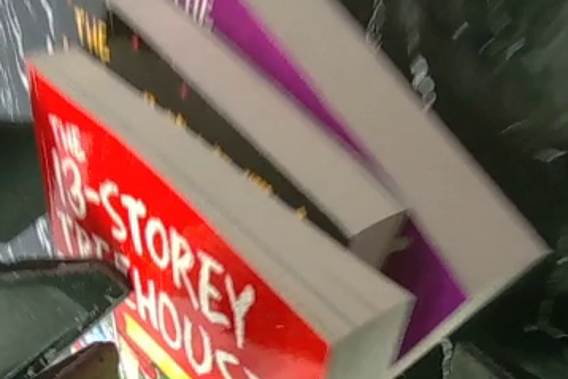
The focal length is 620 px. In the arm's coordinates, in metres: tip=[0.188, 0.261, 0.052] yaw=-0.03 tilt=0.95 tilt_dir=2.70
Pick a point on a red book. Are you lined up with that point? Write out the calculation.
Red book: pixel (257, 338)
Spot straight below the gripper: (283, 358)
Offset right in the picture ≈ 0.014 m (measured in the arm's xy plane; from this camera angle, the point appears left of the landing spot)
Offset up in the picture ≈ 0.022 m
Picture right, in the arm's axes = (cos(yaw), sin(yaw)) = (cos(-0.03), sin(-0.03)) = (1.000, -0.030)
Picture up, in the arm's axes = (-sin(yaw), cos(yaw)) = (0.030, 1.000)
Move = offset right · picture right + offset up · picture up = 0.014 · (1.000, -0.030) + 0.022 · (0.030, 1.000) = (0.015, 0.022) m
Target = tip + move = (0.188, 0.261) + (0.015, 0.022) = (0.203, 0.283) m
Length of the move = √(0.015² + 0.022²) = 0.027 m
Lined up (within 0.02 m)? 0.027 ≥ 0.02, so no
